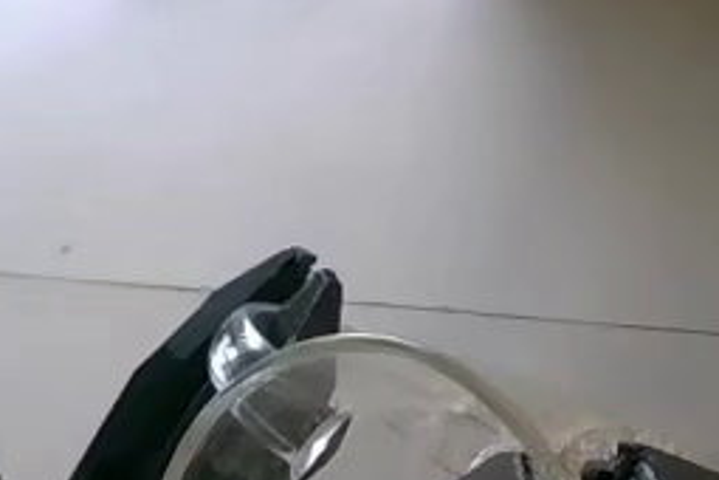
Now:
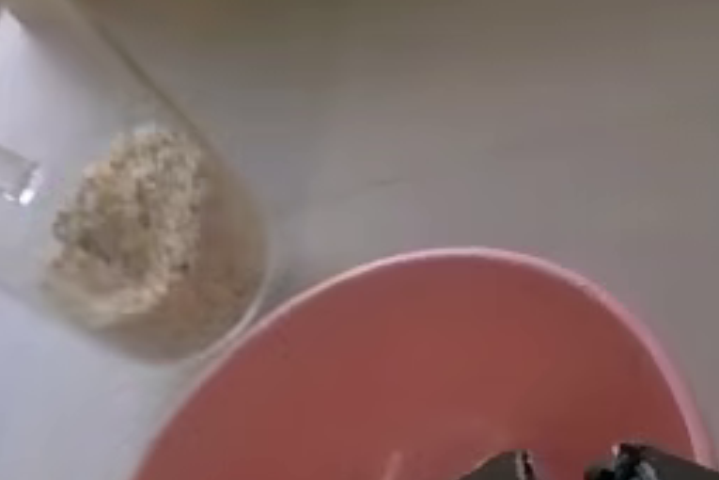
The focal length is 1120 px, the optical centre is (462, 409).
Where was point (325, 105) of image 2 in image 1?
out of view
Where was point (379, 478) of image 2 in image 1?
out of view
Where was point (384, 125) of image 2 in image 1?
out of view
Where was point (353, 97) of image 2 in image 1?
out of view
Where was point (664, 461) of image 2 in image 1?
on the gripper
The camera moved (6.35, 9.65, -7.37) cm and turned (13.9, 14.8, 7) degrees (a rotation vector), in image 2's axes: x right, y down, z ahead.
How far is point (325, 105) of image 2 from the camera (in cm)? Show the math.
Same point in image 1: out of view, so can't triangulate
Estimated depth ≈ 35.6 cm
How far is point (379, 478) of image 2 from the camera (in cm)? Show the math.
Same point in image 1: out of view, so can't triangulate
Estimated depth ≈ 25.7 cm
